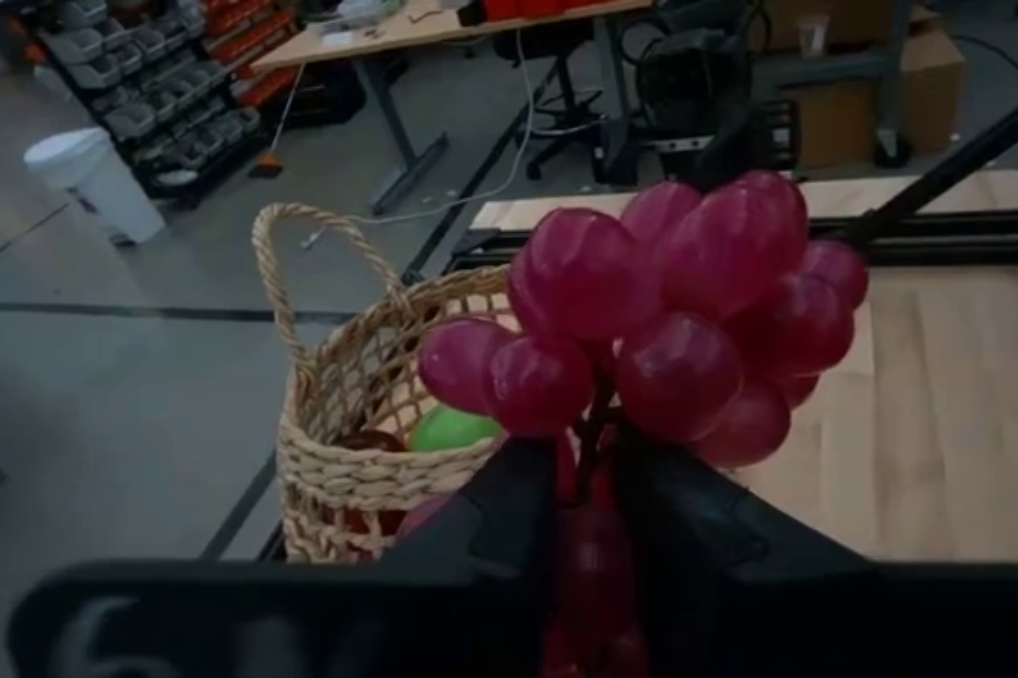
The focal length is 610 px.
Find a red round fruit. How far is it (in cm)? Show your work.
Position in the image: (675, 364)
Edges: (640, 428), (708, 322)
Apparent size = √((708 − 640)² + (428 − 322)²) = 126 px
Actual size ≈ 1.9 cm
Depth = focal length × actual size ÷ apparent size = 610 × 1.9 ÷ 126 = 9.2 cm
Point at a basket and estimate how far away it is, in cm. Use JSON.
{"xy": [349, 488], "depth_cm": 33.5}
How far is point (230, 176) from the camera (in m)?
4.46
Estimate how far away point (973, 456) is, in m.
0.51
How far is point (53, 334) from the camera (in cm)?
331.5
